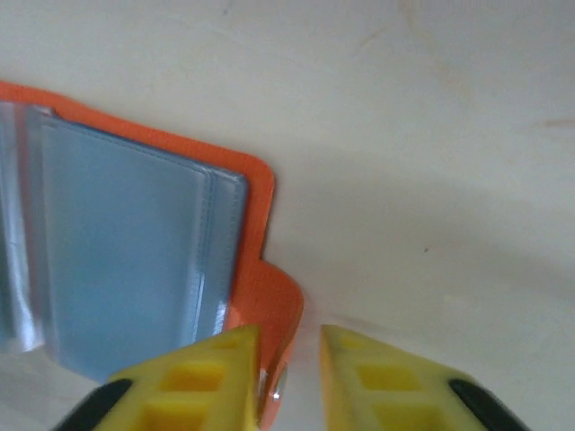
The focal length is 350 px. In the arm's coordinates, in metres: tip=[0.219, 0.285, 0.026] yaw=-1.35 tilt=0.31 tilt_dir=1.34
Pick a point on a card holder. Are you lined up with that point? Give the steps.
Card holder: at (132, 224)
Where the gripper would land: (297, 327)
Error right in the picture ≈ -0.048 m
Error up in the picture ≈ 0.026 m
Picture right, in the arm's axes = (cos(yaw), sin(yaw)) = (cos(-1.35), sin(-1.35)) = (0.219, -0.976)
Picture up, in the arm's axes = (-sin(yaw), cos(yaw)) = (0.976, 0.219)
Move = error right × picture right + error up × picture up = -0.048 × (0.219, -0.976) + 0.026 × (0.976, 0.219) = (0.015, 0.053) m
Goal = tip + move = (0.219, 0.285) + (0.015, 0.053) = (0.234, 0.338) m
Distance to move = √(0.015² + 0.053²) = 0.055 m
Lined up (within 0.02 m)? 0.055 ≥ 0.02, so no
